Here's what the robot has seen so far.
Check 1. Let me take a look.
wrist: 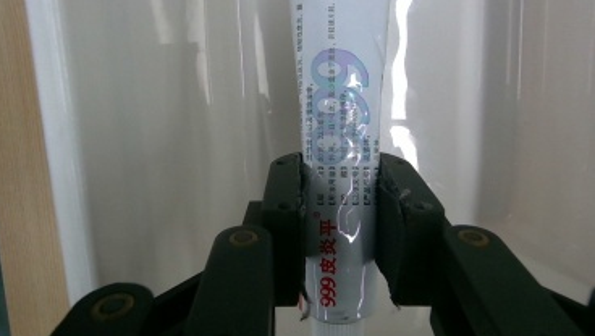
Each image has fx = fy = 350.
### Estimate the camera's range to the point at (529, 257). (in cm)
about 20 cm

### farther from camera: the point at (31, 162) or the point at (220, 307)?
the point at (31, 162)

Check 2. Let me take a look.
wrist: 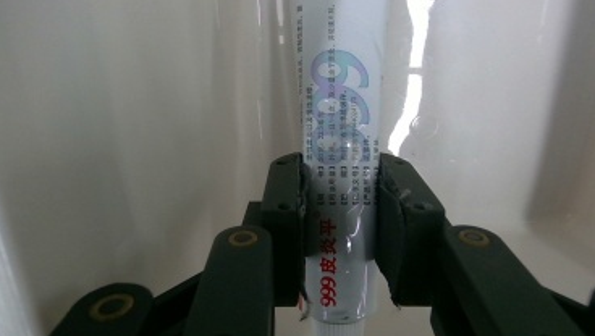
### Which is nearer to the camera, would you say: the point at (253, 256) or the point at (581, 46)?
the point at (253, 256)

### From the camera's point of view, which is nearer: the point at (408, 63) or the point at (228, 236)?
the point at (228, 236)

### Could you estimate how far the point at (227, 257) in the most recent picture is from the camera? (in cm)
about 7 cm

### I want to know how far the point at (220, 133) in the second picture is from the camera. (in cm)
about 17 cm

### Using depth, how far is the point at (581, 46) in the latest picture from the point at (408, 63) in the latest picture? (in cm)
about 7 cm

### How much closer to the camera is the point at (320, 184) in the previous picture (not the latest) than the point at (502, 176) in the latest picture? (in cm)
7 cm

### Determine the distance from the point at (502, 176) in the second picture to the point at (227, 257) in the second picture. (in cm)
about 15 cm

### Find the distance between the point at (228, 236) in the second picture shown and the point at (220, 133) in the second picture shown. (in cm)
about 10 cm

